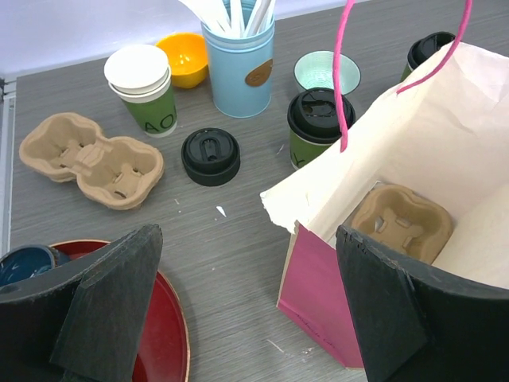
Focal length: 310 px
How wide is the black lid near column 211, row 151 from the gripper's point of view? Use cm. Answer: 8.8 cm
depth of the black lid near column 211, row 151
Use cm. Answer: 46.6 cm
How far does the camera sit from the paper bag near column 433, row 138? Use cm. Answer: 31.7 cm
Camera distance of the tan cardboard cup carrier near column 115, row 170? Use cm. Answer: 46.9 cm
